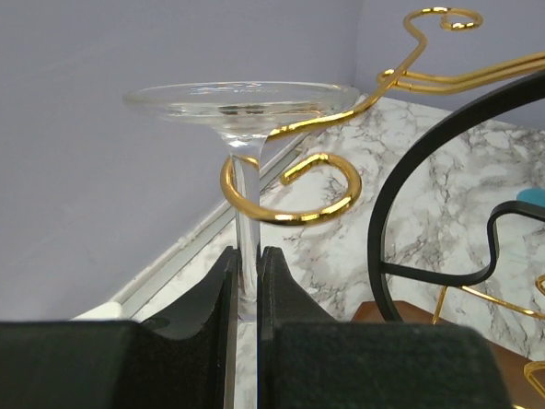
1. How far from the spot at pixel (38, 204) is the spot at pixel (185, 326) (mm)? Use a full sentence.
Taking depth into account, the spot at pixel (185, 326) and the spot at pixel (38, 204) are 290 millimetres apart.
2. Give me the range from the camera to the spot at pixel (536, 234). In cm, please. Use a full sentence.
The spot at pixel (536, 234) appears at a camera distance of 44.5 centimetres.
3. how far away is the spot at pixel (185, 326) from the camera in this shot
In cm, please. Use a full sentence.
The camera is separated from the spot at pixel (185, 326) by 7.1 centimetres.
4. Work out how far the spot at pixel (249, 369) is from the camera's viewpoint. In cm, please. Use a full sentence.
From the lens, the spot at pixel (249, 369) is about 32.6 centimetres away.
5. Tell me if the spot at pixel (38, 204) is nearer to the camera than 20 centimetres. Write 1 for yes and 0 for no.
0
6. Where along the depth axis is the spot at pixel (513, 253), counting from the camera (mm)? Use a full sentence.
The estimated depth of the spot at pixel (513, 253) from the camera is 423 millimetres.
